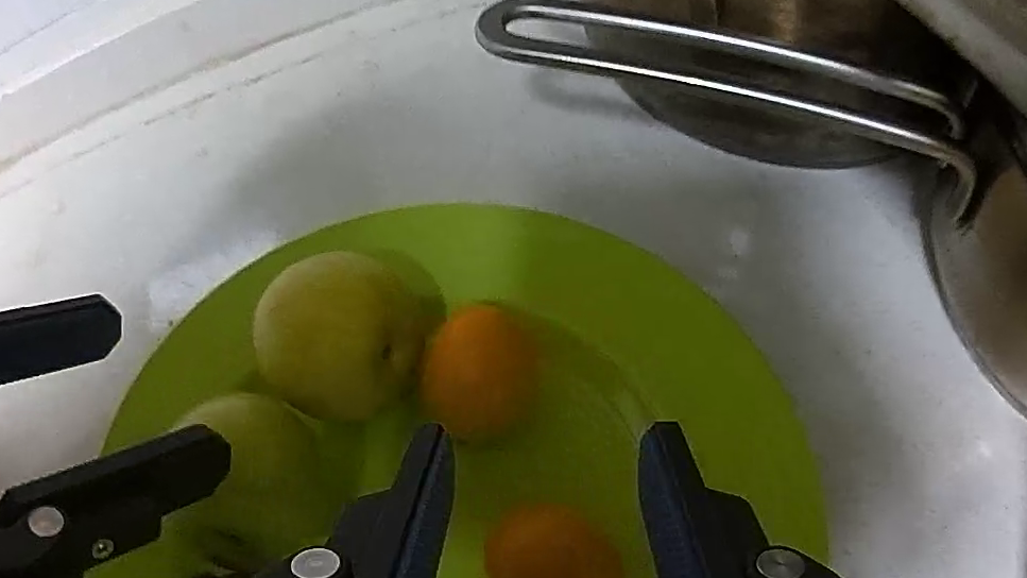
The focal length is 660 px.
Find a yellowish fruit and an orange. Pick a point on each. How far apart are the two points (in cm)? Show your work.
Yellowish fruit: pixel (338, 327), depth ~ 16.6 cm
Orange: pixel (480, 370), depth ~ 17.5 cm
Offset in the image plane ~ 3.9 cm
Depth offset = 17.5 - 16.6 = 0.9 cm
Distance = sqrt(offset in the image plane**2 + depth offset**2) = sqrt(3.9**2 + 0.9**2) = 4.0 cm
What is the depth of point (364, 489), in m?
0.181
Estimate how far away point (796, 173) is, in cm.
25.1
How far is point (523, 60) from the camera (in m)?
0.191
